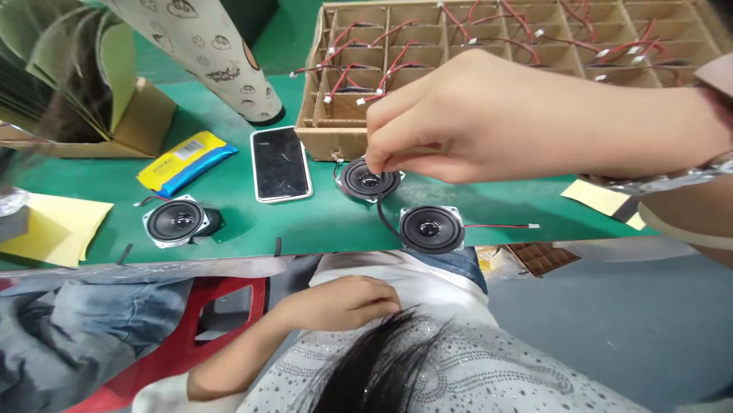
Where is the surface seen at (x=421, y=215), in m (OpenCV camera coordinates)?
(0.063, 0.013, 0.201)

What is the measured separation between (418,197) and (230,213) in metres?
0.255

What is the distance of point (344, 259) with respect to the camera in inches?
13.98

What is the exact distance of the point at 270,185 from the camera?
0.236m

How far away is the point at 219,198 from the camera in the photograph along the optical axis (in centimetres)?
25.0

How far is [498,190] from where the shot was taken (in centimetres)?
23.4

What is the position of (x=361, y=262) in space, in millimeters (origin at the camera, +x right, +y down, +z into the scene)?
(-8, 144, 346)

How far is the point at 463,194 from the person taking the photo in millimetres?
236

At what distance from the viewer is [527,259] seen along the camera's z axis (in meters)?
0.870

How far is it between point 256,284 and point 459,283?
893mm

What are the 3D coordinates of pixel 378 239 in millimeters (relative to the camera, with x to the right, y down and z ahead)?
(17, 55, 226)

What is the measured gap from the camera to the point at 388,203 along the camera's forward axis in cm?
23.5

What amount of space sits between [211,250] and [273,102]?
0.278 m

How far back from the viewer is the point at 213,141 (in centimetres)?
26.3

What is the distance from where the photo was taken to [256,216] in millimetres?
239
